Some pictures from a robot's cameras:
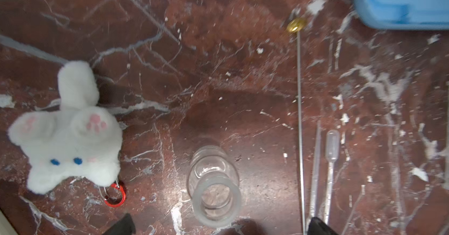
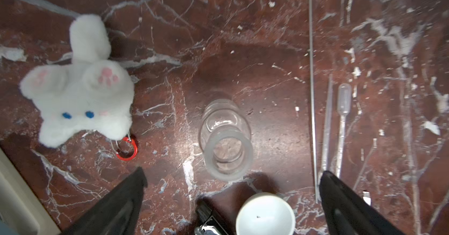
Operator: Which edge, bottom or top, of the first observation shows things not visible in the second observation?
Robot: Top
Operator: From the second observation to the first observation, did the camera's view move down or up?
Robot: Up
